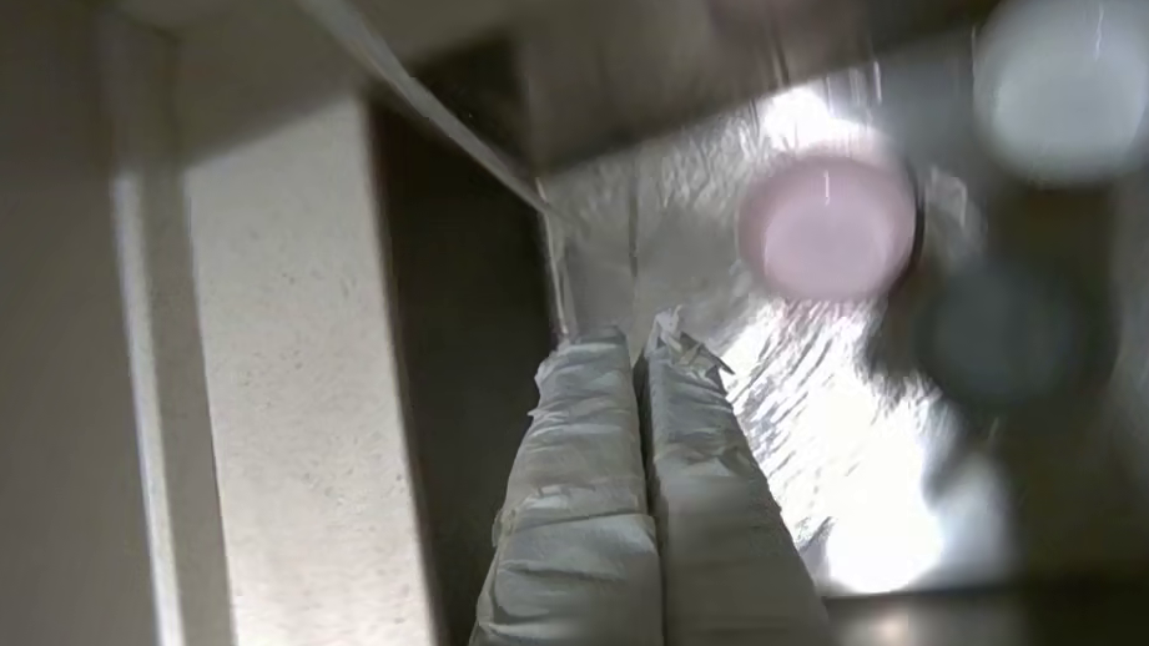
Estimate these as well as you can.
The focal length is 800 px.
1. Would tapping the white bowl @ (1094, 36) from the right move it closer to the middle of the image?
Yes.
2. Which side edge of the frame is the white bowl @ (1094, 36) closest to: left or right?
Right.
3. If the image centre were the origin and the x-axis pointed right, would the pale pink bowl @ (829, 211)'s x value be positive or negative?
Positive.
